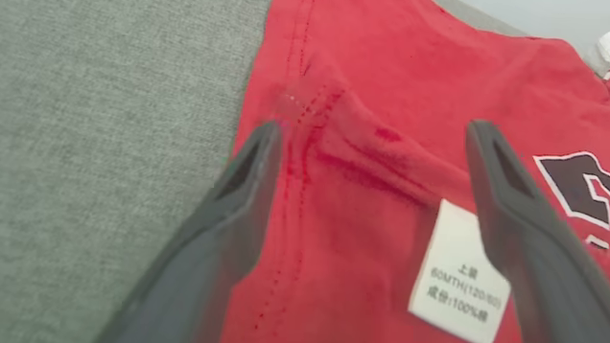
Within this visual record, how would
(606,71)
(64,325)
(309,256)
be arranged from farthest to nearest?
(606,71) → (309,256) → (64,325)

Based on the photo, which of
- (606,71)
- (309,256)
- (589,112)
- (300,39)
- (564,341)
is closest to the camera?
(564,341)

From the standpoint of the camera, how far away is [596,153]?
228 mm

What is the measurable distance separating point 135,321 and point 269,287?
60 millimetres

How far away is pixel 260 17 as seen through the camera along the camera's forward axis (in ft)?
0.639

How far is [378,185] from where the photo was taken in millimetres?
150

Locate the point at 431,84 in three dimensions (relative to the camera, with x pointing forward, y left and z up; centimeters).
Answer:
(21.2, -6.0, 4.1)

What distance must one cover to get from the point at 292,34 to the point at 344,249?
3.66 inches

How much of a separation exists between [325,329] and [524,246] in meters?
0.065

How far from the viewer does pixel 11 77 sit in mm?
138

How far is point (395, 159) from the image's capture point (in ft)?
0.474

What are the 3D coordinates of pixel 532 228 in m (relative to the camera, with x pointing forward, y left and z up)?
(0.074, -0.038, -0.010)

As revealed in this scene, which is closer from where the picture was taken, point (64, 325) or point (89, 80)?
point (64, 325)

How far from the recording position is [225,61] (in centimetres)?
17.1

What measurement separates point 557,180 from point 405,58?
90 mm

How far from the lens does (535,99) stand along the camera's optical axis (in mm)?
236

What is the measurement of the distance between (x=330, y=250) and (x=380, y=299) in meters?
0.020

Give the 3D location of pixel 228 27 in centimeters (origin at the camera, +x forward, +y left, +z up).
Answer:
(18.3, 2.9, 5.7)

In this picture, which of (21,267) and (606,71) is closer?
(21,267)

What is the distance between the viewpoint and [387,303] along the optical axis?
0.132 m

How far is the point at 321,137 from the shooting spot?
0.151 m

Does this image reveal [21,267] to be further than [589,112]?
No

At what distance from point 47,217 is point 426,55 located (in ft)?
0.559
